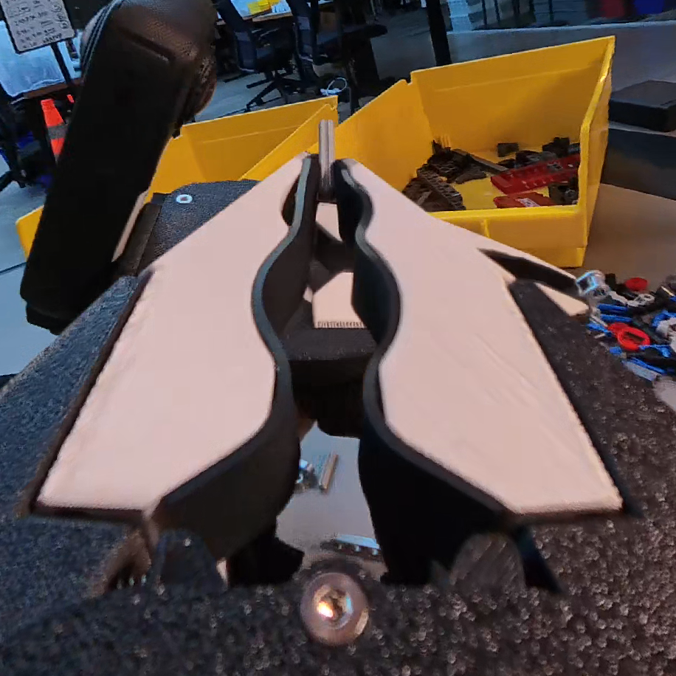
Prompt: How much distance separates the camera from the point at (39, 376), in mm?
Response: 81 millimeters.

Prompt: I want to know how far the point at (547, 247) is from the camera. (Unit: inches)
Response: 15.8 inches.

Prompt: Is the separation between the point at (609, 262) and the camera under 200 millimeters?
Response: No.

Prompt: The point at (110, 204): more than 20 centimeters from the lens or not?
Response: No.

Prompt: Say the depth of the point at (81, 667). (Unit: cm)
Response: 5.4 centimeters.

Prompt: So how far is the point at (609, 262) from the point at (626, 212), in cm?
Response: 8.0 centimeters.

